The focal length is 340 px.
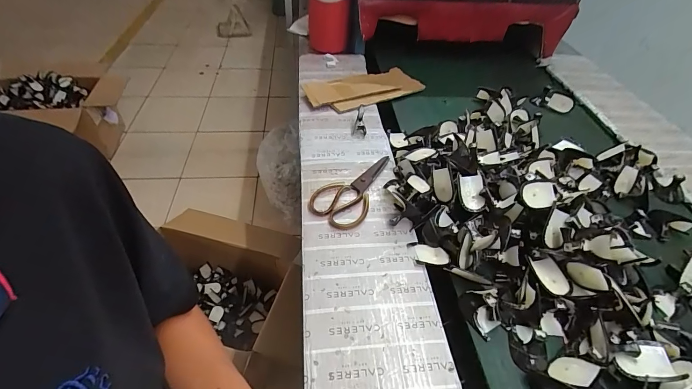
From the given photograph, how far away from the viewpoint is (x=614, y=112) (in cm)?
94.3

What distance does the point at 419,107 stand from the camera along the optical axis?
958 millimetres

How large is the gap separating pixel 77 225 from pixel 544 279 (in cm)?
57.7

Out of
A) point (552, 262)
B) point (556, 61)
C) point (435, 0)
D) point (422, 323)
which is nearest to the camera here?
point (422, 323)

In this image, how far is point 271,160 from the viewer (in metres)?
1.68

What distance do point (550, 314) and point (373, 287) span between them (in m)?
0.27

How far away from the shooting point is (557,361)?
468 millimetres

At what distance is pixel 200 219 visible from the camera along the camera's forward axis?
1269 mm

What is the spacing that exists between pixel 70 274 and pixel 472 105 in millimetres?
948

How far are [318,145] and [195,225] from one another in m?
0.73

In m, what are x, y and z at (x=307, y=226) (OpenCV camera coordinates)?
(-0.066, 0.056, 0.593)

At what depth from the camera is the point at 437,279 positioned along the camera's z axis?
1.875 feet

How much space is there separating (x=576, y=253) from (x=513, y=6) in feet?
2.78

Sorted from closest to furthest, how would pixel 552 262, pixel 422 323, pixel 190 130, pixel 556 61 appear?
pixel 422 323 < pixel 552 262 < pixel 556 61 < pixel 190 130

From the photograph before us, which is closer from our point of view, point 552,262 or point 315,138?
point 552,262

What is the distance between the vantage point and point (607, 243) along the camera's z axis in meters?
0.49

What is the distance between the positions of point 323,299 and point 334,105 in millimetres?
523

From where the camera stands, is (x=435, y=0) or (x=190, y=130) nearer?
(x=435, y=0)

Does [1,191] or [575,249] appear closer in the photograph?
[1,191]

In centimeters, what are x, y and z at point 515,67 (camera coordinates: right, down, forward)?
(57.3, -42.9, 115.1)

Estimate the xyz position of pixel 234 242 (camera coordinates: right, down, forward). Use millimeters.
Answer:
(-396, 173, 1214)

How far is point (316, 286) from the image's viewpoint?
1.688 feet

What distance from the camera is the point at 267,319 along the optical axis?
111.9cm
